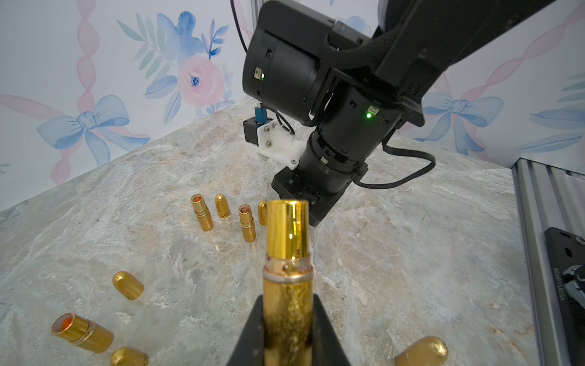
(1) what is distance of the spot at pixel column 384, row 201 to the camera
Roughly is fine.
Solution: Maybe 36cm.
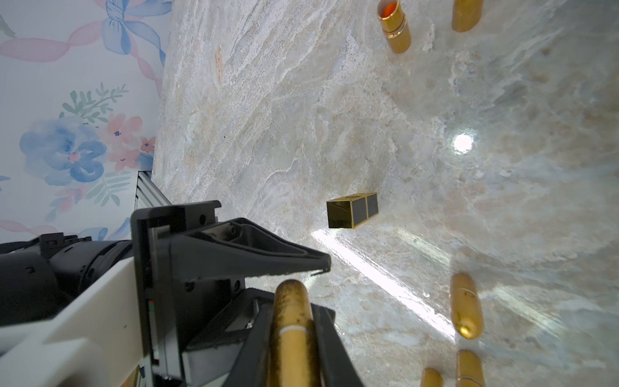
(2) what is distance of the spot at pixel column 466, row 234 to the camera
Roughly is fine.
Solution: Maybe 19cm.
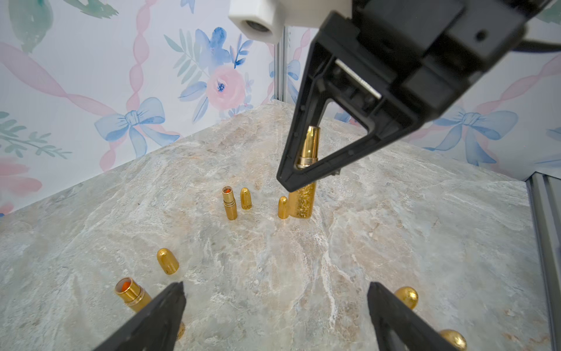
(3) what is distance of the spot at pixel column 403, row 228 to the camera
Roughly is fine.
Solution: Maybe 33cm.
